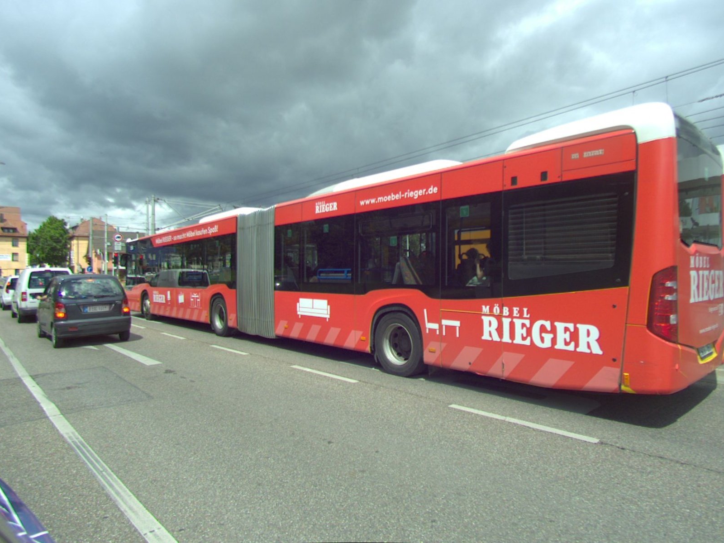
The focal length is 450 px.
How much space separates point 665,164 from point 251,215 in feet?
24.8

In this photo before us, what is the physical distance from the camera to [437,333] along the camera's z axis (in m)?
5.82

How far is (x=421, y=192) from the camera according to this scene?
6.06 metres

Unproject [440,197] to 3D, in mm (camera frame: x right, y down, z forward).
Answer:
(1006, -928, 5814)

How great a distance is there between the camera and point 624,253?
4.19m

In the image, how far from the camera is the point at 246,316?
9811 millimetres

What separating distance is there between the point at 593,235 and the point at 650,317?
36.2 inches

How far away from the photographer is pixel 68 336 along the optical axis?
944 centimetres

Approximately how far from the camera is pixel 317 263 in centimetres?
1182

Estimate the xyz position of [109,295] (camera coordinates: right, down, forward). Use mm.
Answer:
(-5794, 545, 10339)

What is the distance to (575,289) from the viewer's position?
4.53 metres

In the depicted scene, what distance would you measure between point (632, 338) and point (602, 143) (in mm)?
1814

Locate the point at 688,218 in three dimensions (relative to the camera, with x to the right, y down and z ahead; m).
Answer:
(2.79, -0.44, 3.88)

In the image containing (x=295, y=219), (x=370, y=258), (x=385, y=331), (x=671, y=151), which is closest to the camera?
(x=671, y=151)

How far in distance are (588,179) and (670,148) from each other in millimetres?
692

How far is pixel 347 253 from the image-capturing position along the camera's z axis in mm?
11001

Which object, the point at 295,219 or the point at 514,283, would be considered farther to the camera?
the point at 295,219

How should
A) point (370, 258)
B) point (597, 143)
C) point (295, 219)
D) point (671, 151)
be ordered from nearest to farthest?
point (671, 151) < point (597, 143) < point (295, 219) < point (370, 258)

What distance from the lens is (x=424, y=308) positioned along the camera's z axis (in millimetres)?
6003

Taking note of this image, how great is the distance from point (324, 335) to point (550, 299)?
398 centimetres

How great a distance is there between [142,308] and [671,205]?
50.4 ft

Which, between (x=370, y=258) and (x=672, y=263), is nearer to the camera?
(x=672, y=263)
